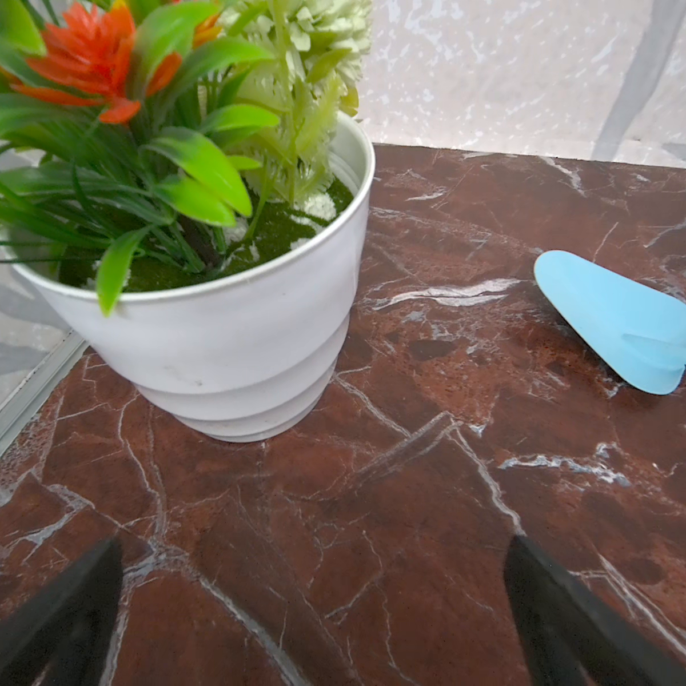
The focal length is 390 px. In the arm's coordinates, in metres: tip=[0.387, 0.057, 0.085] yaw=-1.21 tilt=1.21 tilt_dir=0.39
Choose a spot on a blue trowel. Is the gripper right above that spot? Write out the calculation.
Blue trowel: at (626, 320)
Going straight down, the gripper lands at: (324, 622)
Gap right in the image ≈ 0.171 m
Gap up in the image ≈ 0.122 m
Image right, in the arm's axes = (cos(yaw), sin(yaw)) = (cos(-1.21), sin(-1.21)) = (0.353, -0.936)
Image up, in the arm's axes = (-sin(yaw), cos(yaw)) = (0.936, 0.353)
Move = gap right · image right + gap up · image up = 0.171 · (0.353, -0.936) + 0.122 · (0.936, 0.353) = (0.175, -0.117) m
Target = tip + move = (0.387, 0.057) + (0.175, -0.117) = (0.562, -0.060) m
Distance to move = √(0.175² + (-0.117)²) = 0.211 m
Lined up (within 0.02 m)? 0.211 ≥ 0.02, so no
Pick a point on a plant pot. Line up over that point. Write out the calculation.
Plant pot: at (229, 345)
Going straight down, the gripper lands at: (324, 622)
Gap right in the image ≈ -0.023 m
Gap up in the image ≈ 0.053 m
Image right, in the arm's axes = (cos(yaw), sin(yaw)) = (cos(-1.21), sin(-1.21)) = (0.353, -0.936)
Image up, in the arm's axes = (-sin(yaw), cos(yaw)) = (0.936, 0.353)
Move = gap right · image right + gap up · image up = -0.023 · (0.353, -0.936) + 0.053 · (0.936, 0.353) = (0.041, 0.040) m
Target = tip + move = (0.387, 0.057) + (0.041, 0.040) = (0.428, 0.097) m
Distance to move = √(0.041² + 0.040²) = 0.057 m
Already lined up (within 0.02 m)? 0.057 ≥ 0.02, so no
